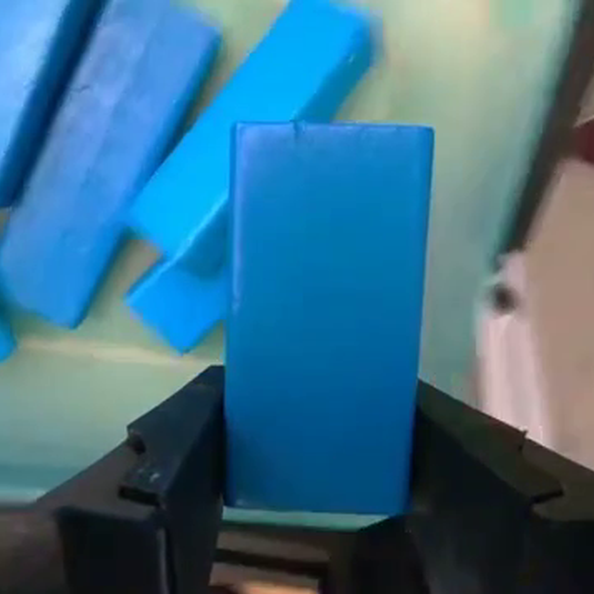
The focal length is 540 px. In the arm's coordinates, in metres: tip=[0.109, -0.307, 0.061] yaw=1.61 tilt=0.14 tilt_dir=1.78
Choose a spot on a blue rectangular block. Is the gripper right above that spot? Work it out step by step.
Blue rectangular block: pixel (295, 77)
Going straight down, the gripper lands at: (304, 398)
Offset right in the picture ≈ 0.009 m
Offset up in the picture ≈ 0.065 m
Picture right, in the arm's axes = (cos(yaw), sin(yaw)) = (cos(1.61), sin(1.61)) = (-0.039, 0.999)
Picture up, in the arm's axes = (-sin(yaw), cos(yaw)) = (-0.999, -0.039)
Move = offset right * picture right + offset up * picture up = 0.009 * (-0.039, 0.999) + 0.065 * (-0.999, -0.039) = (-0.065, 0.006) m
Target = tip + move = (0.109, -0.307) + (-0.065, 0.006) = (0.044, -0.301) m
Length of the move = sqrt((-0.065)^2 + 0.006^2) = 0.065 m
Lined up (within 0.02 m)? 0.065 >= 0.02, so no
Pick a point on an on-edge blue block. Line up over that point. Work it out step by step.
On-edge blue block: pixel (328, 180)
Going straight down, the gripper lands at: (304, 398)
Offset right in the picture ≈ 0.000 m
Offset up in the picture ≈ 0.045 m
Picture right, in the arm's axes = (cos(yaw), sin(yaw)) = (cos(1.61), sin(1.61)) = (-0.039, 0.999)
Picture up, in the arm's axes = (-sin(yaw), cos(yaw)) = (-0.999, -0.039)
Move = offset right * picture right + offset up * picture up = 0.000 * (-0.039, 0.999) + 0.045 * (-0.999, -0.039) = (-0.045, -0.002) m
Target = tip + move = (0.109, -0.307) + (-0.045, -0.002) = (0.064, -0.309) m
Length of the move = sqrt((-0.045)^2 + (-0.002)^2) = 0.045 m
Lined up already (within 0.02 m)? 0.045 >= 0.02, so no
